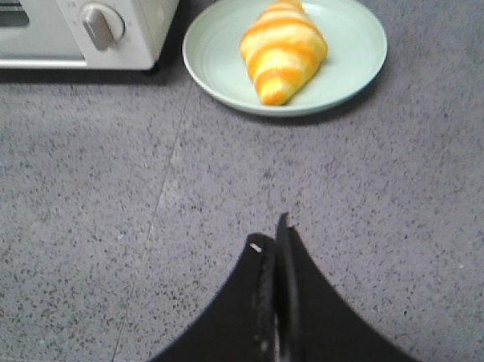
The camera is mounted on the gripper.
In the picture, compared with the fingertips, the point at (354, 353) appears lower.
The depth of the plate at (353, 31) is 0.430 m.
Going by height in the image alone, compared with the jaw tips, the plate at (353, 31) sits higher.
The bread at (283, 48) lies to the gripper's right.
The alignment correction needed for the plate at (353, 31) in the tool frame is 0.085 m right and 0.037 m up.
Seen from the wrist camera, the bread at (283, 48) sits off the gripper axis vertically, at 0.028 m up.
